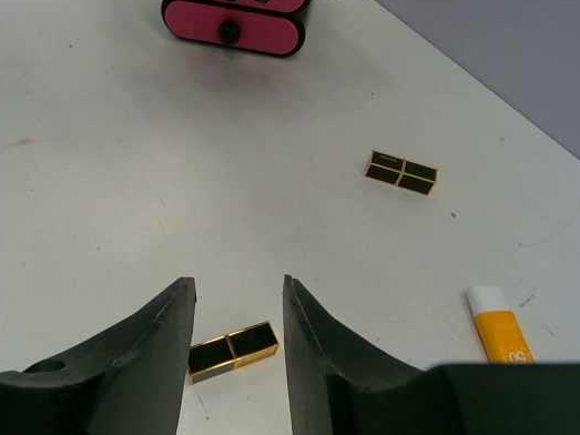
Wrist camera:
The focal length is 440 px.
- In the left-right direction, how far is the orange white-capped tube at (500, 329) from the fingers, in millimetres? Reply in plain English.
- The arm's lateral step to align the jaws with the orange white-capped tube at (500, 329) is 217 mm to the right.
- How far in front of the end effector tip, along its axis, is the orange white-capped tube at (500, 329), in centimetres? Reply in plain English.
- In the gripper's forward direction, the gap from the tips to the orange white-capped tube at (500, 329) measures 9.6 cm.
